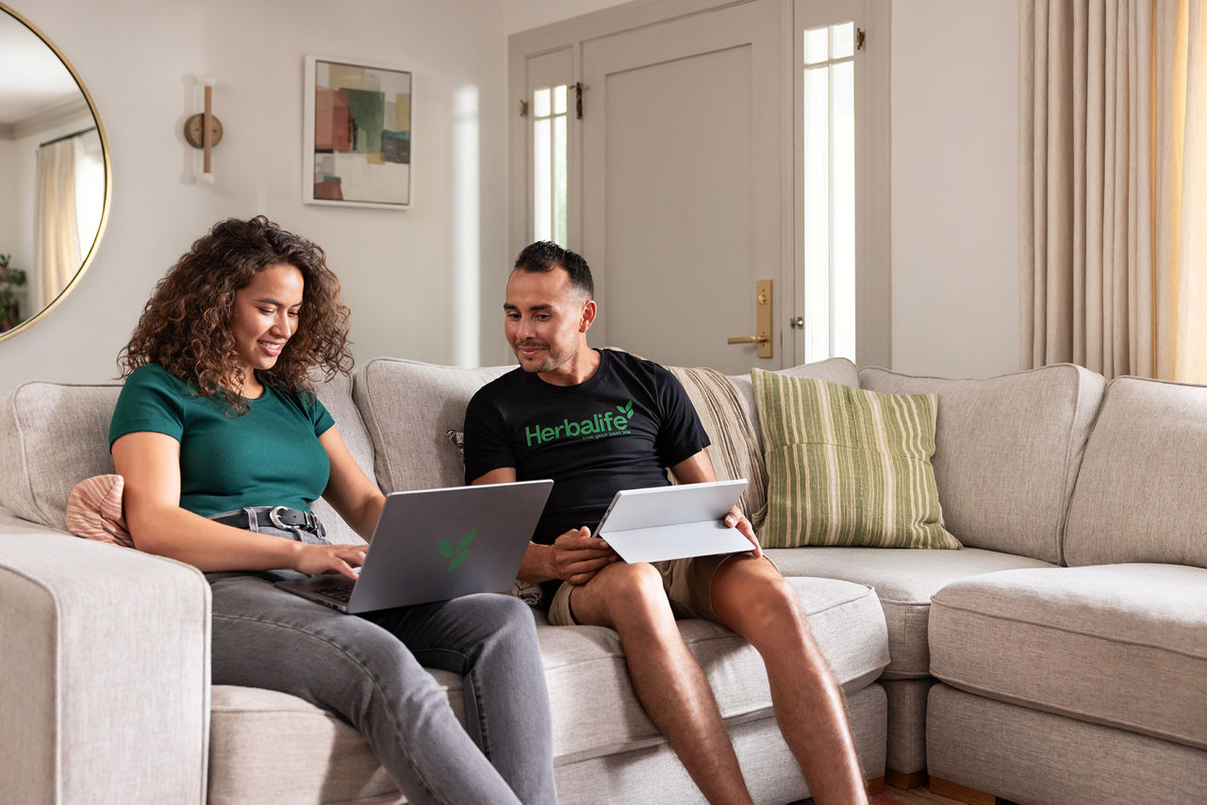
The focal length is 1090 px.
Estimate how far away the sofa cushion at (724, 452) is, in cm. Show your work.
Edges: (686, 367), (758, 528)
Actual span ≈ 42.5 cm
Span in pixels = √((758 - 686)² + (528 - 367)²) = 176 px
Depth = focal length · actual span / span in pixels = 1090 · 42.5 / 176 = 263.2 cm
